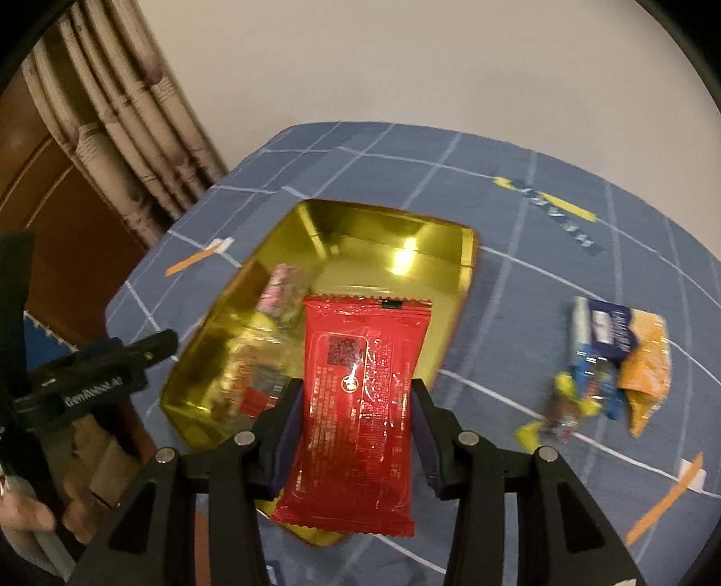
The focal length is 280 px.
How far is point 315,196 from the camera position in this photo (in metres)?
0.338

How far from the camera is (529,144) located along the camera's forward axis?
0.992 ft

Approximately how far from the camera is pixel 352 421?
0.102 meters

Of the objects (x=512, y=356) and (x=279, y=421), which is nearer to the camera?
(x=279, y=421)

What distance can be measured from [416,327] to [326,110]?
1.823 feet

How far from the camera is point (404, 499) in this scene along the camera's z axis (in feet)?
0.286

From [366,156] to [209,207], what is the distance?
11.03 inches

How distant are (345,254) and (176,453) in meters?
0.231

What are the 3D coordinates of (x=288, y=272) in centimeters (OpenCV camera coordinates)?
(-5.7, -3.4, 22.9)

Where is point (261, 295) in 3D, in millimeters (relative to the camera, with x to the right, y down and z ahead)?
(-89, -16, 251)

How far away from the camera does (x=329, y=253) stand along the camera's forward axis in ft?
0.894

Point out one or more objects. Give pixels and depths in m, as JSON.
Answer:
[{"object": "gold tin", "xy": [392, 221], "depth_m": 0.228}, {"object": "counter", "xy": [517, 288], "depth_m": 0.208}, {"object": "red snack packet", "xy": [360, 405], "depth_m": 0.105}]

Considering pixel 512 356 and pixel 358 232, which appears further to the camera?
pixel 358 232

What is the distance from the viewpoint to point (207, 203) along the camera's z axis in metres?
0.422

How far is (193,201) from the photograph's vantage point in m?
0.857

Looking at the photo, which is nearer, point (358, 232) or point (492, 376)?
point (492, 376)

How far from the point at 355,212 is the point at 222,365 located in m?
0.184

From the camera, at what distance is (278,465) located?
0.069m
